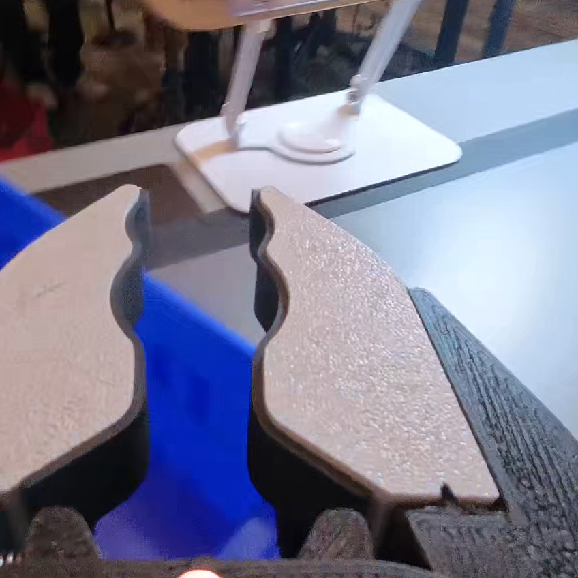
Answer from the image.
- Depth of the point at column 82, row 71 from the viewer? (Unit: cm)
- It's roughly 223.8 cm from the lens.
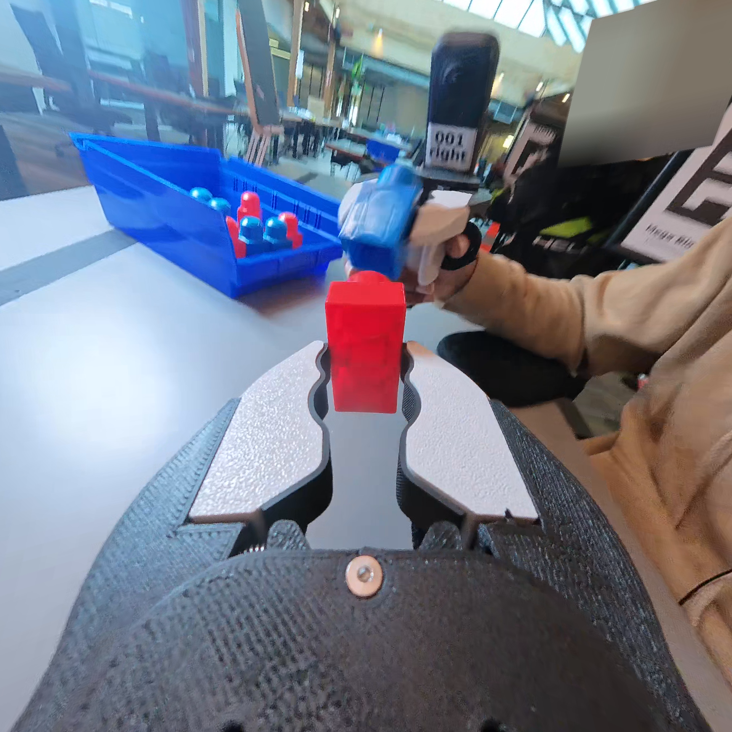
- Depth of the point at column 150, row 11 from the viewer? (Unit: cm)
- It's roughly 390.4 cm from the lens.
